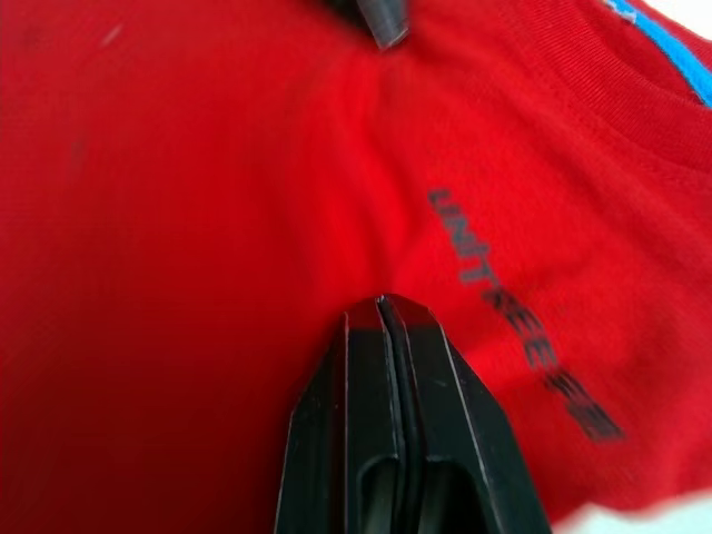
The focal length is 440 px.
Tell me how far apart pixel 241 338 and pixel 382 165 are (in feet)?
0.176

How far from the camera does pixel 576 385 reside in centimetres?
8.7

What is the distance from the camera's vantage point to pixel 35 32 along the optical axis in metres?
0.111

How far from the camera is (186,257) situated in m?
0.092

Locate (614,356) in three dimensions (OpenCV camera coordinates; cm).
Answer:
(5.4, 1.9, 9.1)

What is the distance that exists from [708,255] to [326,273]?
0.089 m

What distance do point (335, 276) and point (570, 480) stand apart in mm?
59

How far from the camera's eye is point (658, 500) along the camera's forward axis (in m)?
0.076

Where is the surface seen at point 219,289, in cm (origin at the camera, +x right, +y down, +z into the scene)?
(-2.8, 0.5, 9.1)

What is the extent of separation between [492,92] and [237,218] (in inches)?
3.05

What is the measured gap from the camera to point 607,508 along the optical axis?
75mm

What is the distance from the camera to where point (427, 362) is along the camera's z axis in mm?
68

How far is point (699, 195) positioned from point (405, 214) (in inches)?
3.02

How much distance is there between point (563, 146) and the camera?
0.373ft

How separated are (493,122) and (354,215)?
48mm

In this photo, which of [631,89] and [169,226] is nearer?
[169,226]

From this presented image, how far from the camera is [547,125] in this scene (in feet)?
0.381

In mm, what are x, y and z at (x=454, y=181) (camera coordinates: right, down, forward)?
(25, -21, 109)

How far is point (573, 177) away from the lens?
111 millimetres

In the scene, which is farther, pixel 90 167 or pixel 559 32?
pixel 559 32
